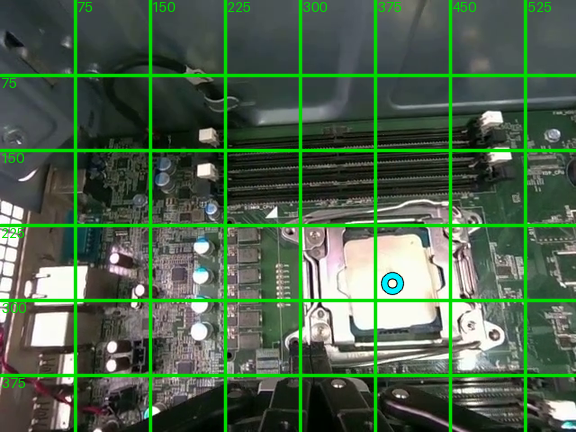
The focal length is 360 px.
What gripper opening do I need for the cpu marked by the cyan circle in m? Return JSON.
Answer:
{"value_m": 0.048}
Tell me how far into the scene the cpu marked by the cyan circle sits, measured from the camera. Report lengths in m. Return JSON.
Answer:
{"value_m": 0.168}
